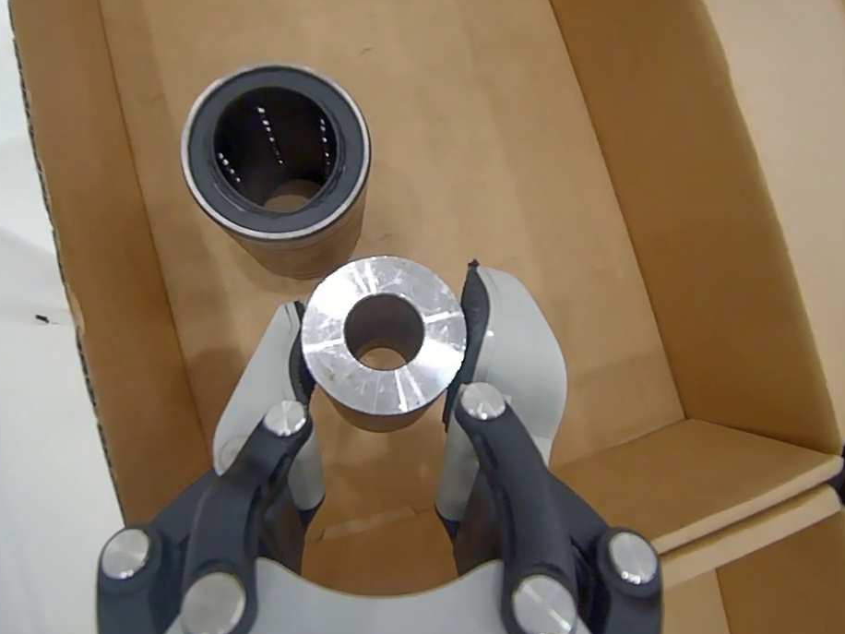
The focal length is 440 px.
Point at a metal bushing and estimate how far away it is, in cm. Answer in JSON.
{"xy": [272, 144], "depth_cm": 14.6}
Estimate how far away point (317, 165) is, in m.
0.166
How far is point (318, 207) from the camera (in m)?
0.119
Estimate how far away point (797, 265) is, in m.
0.131
